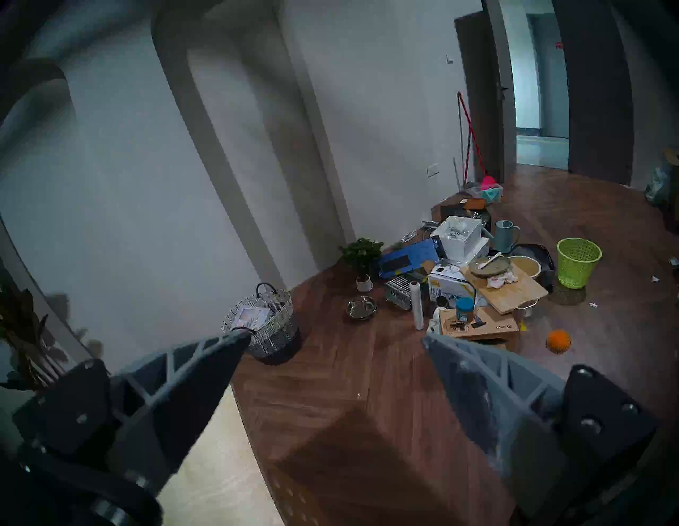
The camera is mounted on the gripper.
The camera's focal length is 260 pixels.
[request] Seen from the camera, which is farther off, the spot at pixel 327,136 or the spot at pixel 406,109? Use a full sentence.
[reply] Of the spot at pixel 327,136 and the spot at pixel 406,109, the more distant from the viewpoint is the spot at pixel 406,109.
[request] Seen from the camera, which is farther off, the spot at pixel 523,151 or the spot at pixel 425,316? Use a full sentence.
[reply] Of the spot at pixel 523,151 and the spot at pixel 425,316, the more distant from the viewpoint is the spot at pixel 523,151.
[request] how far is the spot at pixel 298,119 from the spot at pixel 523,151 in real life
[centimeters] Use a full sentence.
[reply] The segment joining the spot at pixel 523,151 and the spot at pixel 298,119 has a length of 353 centimetres.
